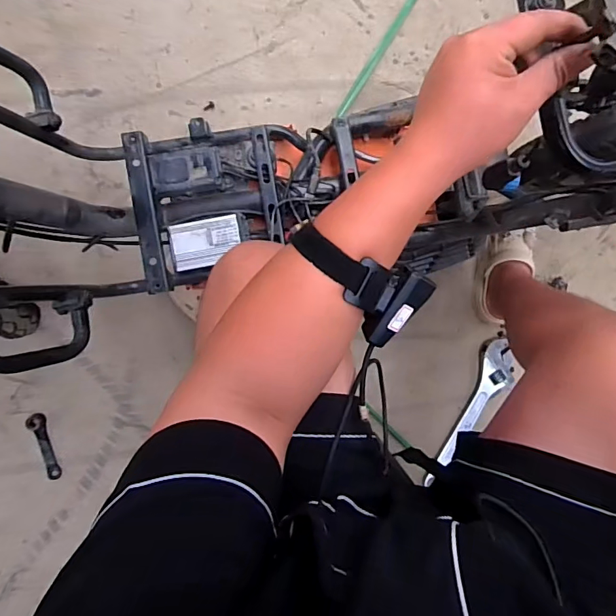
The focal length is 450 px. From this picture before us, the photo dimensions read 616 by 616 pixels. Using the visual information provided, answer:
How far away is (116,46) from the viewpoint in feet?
2.97

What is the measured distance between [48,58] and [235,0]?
0.40 metres

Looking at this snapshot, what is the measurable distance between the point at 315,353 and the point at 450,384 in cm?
72.9

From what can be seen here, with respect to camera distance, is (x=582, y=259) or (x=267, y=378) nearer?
(x=267, y=378)

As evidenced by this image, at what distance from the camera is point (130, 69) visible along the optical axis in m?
0.91

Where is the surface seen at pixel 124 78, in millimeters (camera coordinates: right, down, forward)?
(-377, -473, 910)

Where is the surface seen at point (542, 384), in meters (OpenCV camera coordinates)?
(0.272, 0.088, 0.522)

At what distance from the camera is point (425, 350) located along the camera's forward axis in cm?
102.3

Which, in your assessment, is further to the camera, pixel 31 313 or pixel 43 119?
pixel 31 313

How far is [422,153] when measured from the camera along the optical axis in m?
0.31

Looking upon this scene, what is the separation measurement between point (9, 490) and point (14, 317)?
1.227ft

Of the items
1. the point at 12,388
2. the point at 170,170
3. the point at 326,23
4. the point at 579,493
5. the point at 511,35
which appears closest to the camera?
the point at 511,35

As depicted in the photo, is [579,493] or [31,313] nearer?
[579,493]

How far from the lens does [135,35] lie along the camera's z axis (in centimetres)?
90.6

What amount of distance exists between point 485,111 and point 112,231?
0.52 meters

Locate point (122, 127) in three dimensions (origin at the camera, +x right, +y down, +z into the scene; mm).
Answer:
(-371, -361, 890)

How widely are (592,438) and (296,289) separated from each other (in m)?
0.36

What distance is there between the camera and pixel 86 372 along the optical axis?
0.89m

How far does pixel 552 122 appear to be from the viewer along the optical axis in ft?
1.11

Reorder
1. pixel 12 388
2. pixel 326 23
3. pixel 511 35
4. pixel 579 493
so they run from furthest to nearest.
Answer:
pixel 326 23 > pixel 12 388 > pixel 579 493 > pixel 511 35

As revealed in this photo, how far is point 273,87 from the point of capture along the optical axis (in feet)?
3.08

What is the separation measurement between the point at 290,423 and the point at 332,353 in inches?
2.41

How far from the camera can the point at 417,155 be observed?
1.011 feet
